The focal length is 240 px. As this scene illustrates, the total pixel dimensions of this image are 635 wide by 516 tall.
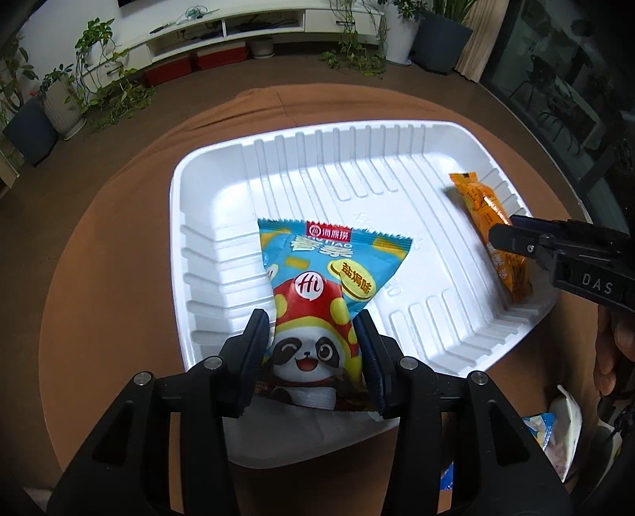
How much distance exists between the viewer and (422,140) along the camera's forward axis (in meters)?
0.24

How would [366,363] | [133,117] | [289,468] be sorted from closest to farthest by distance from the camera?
[366,363] < [289,468] < [133,117]

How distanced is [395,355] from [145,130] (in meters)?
1.53

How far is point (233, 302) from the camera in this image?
0.586 ft

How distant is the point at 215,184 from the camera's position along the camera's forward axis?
215 mm

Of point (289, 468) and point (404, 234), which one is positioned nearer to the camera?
point (289, 468)

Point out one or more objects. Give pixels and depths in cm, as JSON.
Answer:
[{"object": "white tray", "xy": [206, 178], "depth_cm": 20.5}, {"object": "blue panda snack bag", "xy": [321, 293], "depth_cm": 10.8}, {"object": "orange bar", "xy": [484, 228], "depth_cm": 19.7}]

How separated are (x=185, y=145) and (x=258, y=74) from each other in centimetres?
145.5

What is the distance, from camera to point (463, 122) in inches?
12.30

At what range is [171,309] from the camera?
0.17 metres

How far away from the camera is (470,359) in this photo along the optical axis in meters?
0.13

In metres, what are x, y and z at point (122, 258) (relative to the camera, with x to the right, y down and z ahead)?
(-0.187, 0.000, 0.192)

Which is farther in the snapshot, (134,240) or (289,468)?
(134,240)

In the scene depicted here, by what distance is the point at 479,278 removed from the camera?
0.632 ft

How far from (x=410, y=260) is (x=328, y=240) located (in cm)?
10.2

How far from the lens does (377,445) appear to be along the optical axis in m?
0.14

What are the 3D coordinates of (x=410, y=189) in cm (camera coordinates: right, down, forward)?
(10.4, -7.2, 23.2)

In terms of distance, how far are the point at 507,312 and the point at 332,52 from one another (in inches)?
83.31
